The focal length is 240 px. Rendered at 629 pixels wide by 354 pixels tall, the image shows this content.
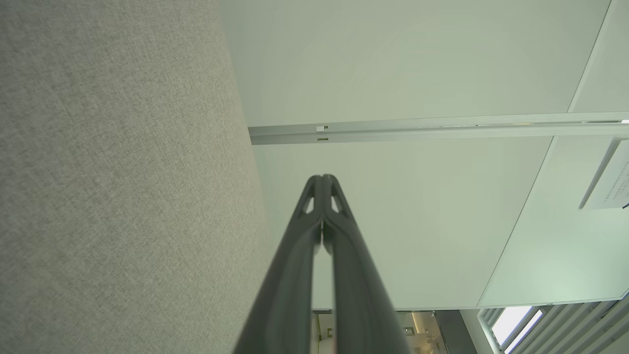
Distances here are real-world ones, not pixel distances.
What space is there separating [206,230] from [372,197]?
69.4 centimetres

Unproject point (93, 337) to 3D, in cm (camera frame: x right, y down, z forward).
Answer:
(-13.9, 10.7, 13.8)

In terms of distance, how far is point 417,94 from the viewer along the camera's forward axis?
67.9 centimetres

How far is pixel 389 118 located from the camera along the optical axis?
72.0cm

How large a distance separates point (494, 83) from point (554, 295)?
1168 millimetres

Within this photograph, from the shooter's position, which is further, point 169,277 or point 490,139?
point 490,139

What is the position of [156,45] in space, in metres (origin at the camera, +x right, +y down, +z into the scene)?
(-0.135, -0.102, 0.197)

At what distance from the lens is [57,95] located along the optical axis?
0.401ft

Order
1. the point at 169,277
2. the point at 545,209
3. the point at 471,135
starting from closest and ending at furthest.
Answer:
the point at 169,277 < the point at 471,135 < the point at 545,209

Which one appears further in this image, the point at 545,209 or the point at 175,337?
the point at 545,209

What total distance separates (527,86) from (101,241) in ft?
3.02

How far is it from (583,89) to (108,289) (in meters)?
1.06

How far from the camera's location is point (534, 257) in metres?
0.98

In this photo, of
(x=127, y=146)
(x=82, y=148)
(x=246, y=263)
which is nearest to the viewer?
(x=82, y=148)

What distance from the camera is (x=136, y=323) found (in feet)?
0.56

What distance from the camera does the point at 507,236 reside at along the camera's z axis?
93.4 cm

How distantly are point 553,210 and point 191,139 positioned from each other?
1.20m

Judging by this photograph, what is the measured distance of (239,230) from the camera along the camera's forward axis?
1.176ft

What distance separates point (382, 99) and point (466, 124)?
0.880ft

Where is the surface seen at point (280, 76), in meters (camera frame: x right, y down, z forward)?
(-0.098, -0.254, 0.672)

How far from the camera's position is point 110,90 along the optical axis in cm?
15.4

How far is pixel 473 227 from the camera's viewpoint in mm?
918

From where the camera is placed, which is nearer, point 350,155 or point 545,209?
point 350,155
